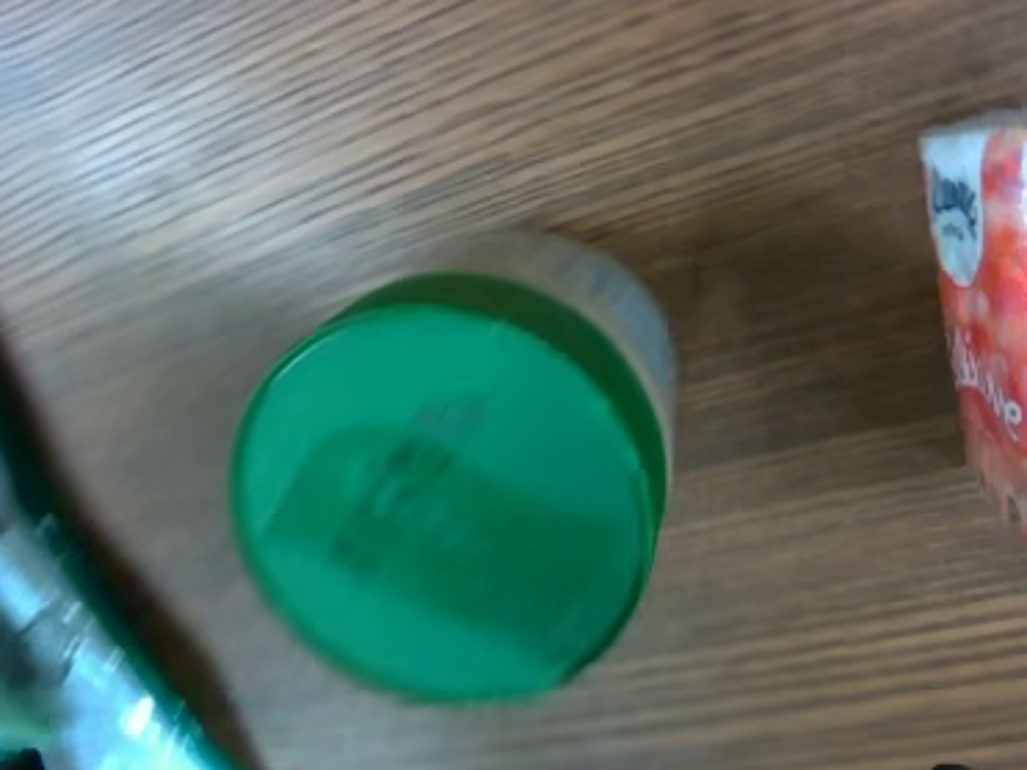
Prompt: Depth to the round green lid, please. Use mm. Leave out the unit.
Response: 130

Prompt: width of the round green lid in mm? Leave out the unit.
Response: 64

